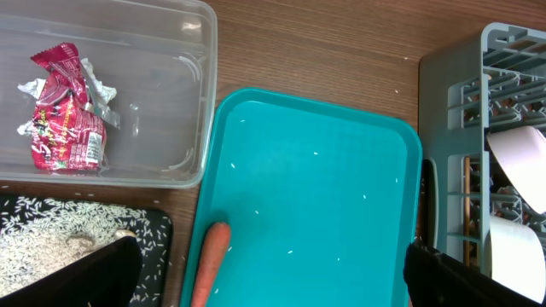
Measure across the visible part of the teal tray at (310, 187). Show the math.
Real size ≈ 30.3 cm
Edges: (200, 195), (415, 218)
Size in the image = √((415 - 200)² + (218 - 195)²) = 216 px
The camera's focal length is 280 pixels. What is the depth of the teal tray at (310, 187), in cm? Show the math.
Depth = focal length · real size / size in the image = 280 · 30.3 / 216 = 39.3 cm
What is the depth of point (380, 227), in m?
0.399
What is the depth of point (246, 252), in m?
0.359
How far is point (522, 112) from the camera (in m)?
0.450
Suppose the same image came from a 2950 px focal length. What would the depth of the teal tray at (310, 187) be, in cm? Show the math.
Depth = focal length · real size / size in the image = 2950 · 30.3 / 216 = 413.8 cm
